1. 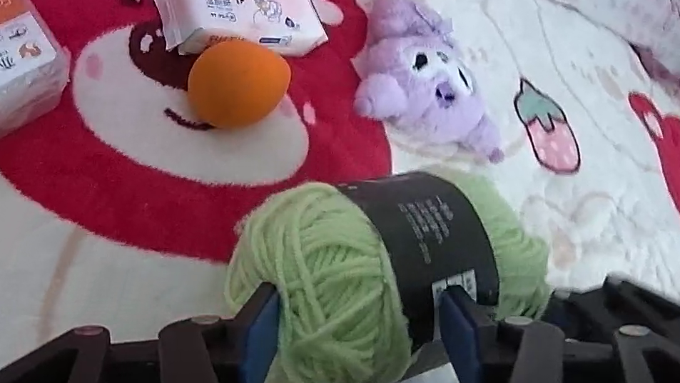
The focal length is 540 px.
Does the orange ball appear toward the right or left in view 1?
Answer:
left
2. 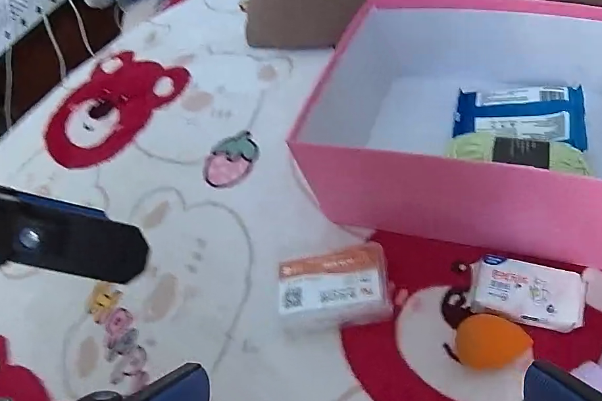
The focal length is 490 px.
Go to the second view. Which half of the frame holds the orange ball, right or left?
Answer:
right
